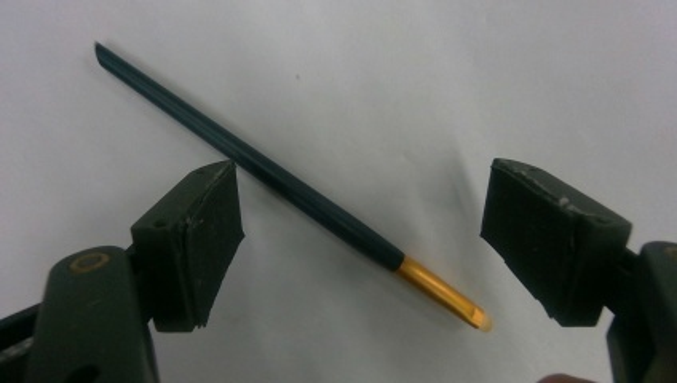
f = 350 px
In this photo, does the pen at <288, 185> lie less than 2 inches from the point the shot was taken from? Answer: Nope.
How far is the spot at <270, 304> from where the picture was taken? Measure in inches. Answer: 4.6 inches.
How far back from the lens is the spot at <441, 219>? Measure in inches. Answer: 4.6 inches.
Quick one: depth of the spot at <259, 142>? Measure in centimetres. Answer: 10.8 centimetres.
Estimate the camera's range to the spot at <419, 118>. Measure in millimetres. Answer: 110 millimetres.
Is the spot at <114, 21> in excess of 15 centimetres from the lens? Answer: Nope.
